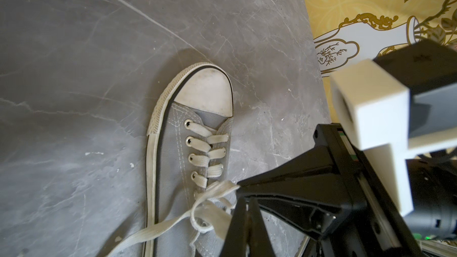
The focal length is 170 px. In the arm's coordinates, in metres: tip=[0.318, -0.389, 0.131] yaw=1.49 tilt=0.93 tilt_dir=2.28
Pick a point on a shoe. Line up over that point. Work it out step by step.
Shoe: pixel (191, 121)
Where the gripper would land: (176, 177)
Error right in the picture ≈ 0.007 m
Error up in the picture ≈ 0.051 m
Picture right, in the arm's axes = (cos(yaw), sin(yaw)) = (cos(1.49), sin(1.49)) = (0.081, 0.997)
Picture up, in the arm's axes = (-sin(yaw), cos(yaw)) = (-0.997, 0.081)
Move = error right × picture right + error up × picture up = 0.007 × (0.081, 0.997) + 0.051 × (-0.997, 0.081) = (-0.050, 0.011) m
New position = tip + move = (0.318, -0.389) + (-0.050, 0.011) = (0.268, -0.378) m
Distance to move = √((-0.050)² + 0.011²) = 0.051 m
Already lined up (within 0.02 m)? 0.051 ≥ 0.02, so no
